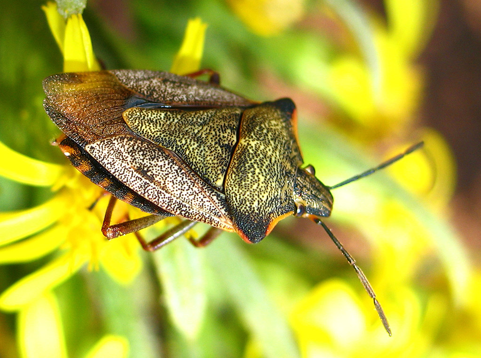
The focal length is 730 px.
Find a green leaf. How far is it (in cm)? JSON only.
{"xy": [183, 285], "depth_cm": 3.0}
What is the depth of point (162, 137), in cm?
2.8
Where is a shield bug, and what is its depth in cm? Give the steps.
Position in the image: (190, 156)
Edges: (46, 101), (387, 320)
Apparent size = sqrt((387 - 46)^2 + (320 - 101)^2) = 405 px
Real size ≈ 1.6 cm
Depth = focal length * real size / apparent size = 730 * 1.6 / 405 = 2.9 cm
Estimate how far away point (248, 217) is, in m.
0.029
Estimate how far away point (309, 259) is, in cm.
4.1
